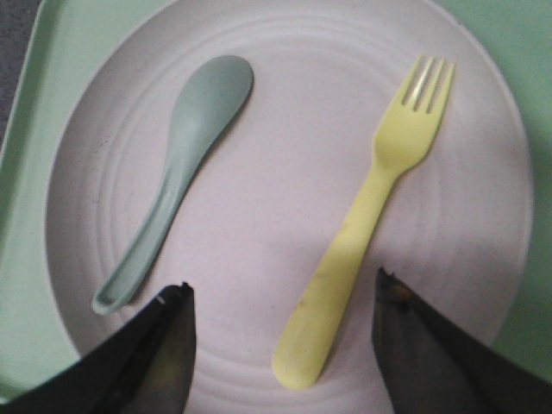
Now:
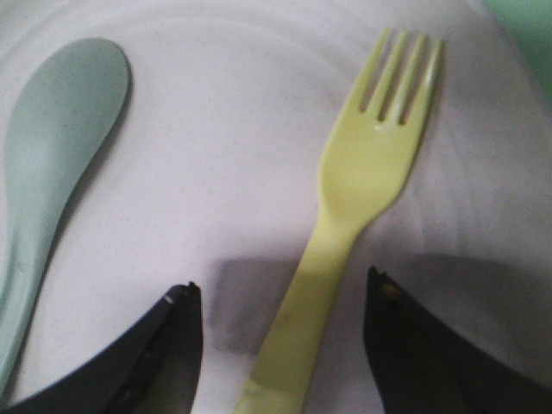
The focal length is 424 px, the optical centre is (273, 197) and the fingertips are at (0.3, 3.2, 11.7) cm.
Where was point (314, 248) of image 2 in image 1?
[367, 184]
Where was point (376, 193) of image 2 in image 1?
[410, 154]
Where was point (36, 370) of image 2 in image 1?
[167, 265]
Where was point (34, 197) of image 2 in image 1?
[186, 145]
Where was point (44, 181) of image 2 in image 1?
[194, 136]
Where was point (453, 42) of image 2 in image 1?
[462, 64]
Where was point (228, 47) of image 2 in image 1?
[318, 64]
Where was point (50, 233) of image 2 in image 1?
[192, 170]
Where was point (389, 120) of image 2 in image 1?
[420, 110]
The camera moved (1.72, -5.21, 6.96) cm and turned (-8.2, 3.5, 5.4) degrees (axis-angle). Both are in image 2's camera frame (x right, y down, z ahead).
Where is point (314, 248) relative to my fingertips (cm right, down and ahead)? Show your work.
Same point in image 1: (367, 184)
Lens distortion: small
Without the rotation = (367, 184) rotated by (8.2, -3.5, -5.4) degrees = (337, 115)
Parallax in y = 115 - 248 = -133 px
Pixels from centre = 115 - 197 = -82 px
Depth = (focal length · move down - pixels from centre · move ahead) / parallax = (424 · (-5.21) - (-82) · 6.96) / (-133) = (-2209.04 - (-570.72)) / (-133) = -1638.32 / (-133) = 12.3 cm
Right of the camera = (x - centre x) · depth / focal length = (314 - 273) · 12.3 / 424 = 1.2 cm
Down from the camera = (y - centre y) · depth / focal length = (248 - 197) · 12.3 / 424 = 1.5 cm
From the fingertips = (right, down, depth) - fingertips = (1.2, 1.5, 12.3) - (0.3, 3.2, 11.7) = (0.9, -1.7, 0.6) cm
Between the fingers? maybe
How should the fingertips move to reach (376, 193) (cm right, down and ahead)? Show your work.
Same point in image 1: (410, 154)
Lens distortion: small
Without the rotation = (410, 154) rotated by (8.2, -3.5, -5.4) degrees = (378, 81)
Parallax in y = 81 - 193 = -112 px
Pixels from centre = 81 - 197 = -116 px
Depth = (focal length · move down - pixels from centre · move ahead) / parallax = (424 · (-5.21) - (-116) · 6.96) / (-112) = (-2209.04 - (-807.36)) / (-112) = -1401.68 / (-112) = 12.5 cm
Right of the camera = (x - centre x) · depth / focal length = (376 - 273) · 12.5 / 424 = 3.0 cm
Down from the camera = (y - centre y) · depth / focal length = (193 - 197) · 12.5 / 424 = -0.1 cm
From the fingertips = (right, down, depth) - fingertips = (3.0, -0.1, 12.5) - (0.3, 3.2, 11.7) = (2.7, -3.3, 0.8) cm
Between the fingers? no
